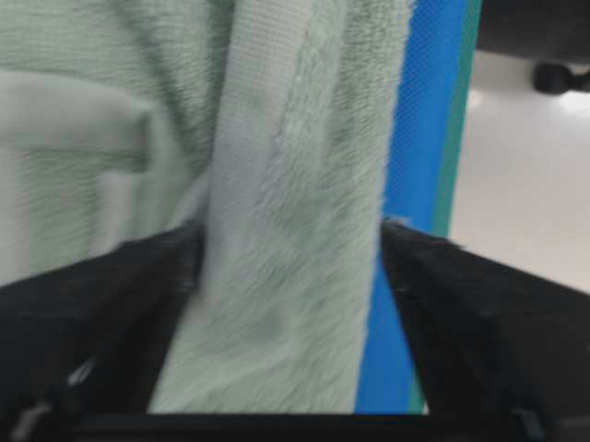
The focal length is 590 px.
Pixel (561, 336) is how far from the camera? 8.9 centimetres
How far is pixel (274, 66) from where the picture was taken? 15.3 centimetres
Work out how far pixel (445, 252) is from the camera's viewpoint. 12.9 centimetres
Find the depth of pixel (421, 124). 18.8 centimetres
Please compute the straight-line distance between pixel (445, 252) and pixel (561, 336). 4.2 centimetres
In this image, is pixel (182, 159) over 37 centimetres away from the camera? no
